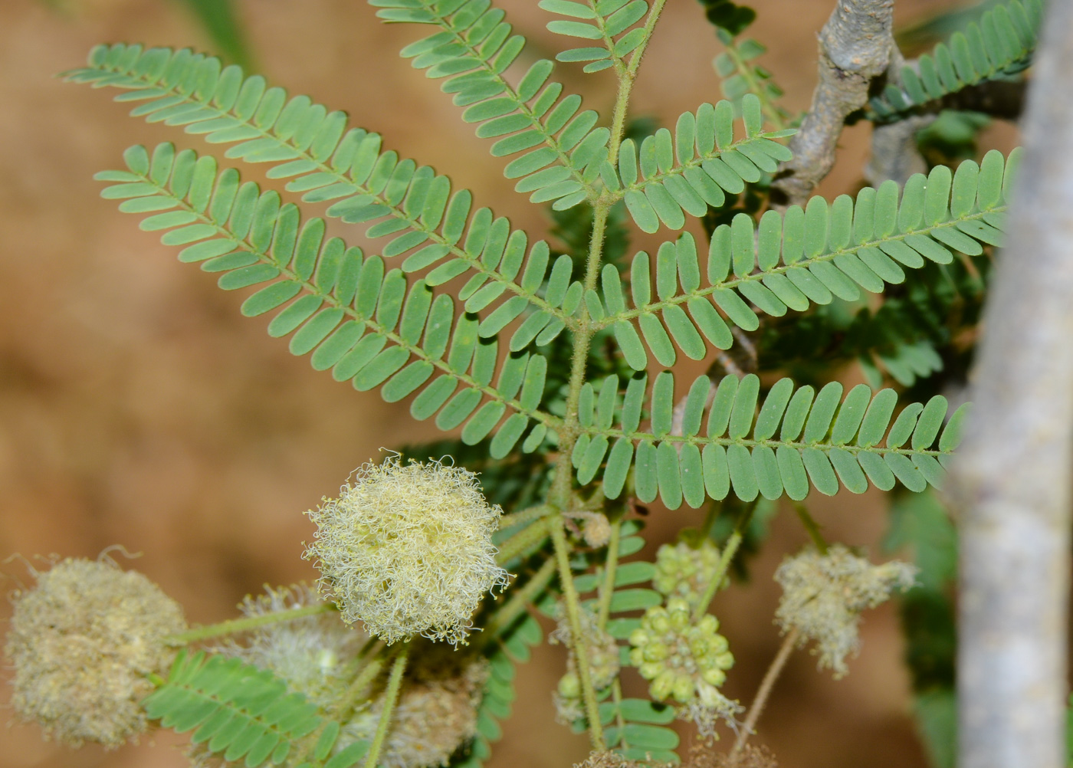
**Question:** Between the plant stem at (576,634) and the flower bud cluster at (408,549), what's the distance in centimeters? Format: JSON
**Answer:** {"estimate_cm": 1.4}

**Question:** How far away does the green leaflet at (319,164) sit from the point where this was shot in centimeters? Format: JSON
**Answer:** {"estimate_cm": 9.0}

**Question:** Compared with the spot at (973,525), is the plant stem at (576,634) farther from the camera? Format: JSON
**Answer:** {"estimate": true}

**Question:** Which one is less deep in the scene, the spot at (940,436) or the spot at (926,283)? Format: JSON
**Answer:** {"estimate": "spot at (940,436)"}

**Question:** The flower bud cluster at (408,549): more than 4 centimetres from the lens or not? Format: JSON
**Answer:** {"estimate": true}

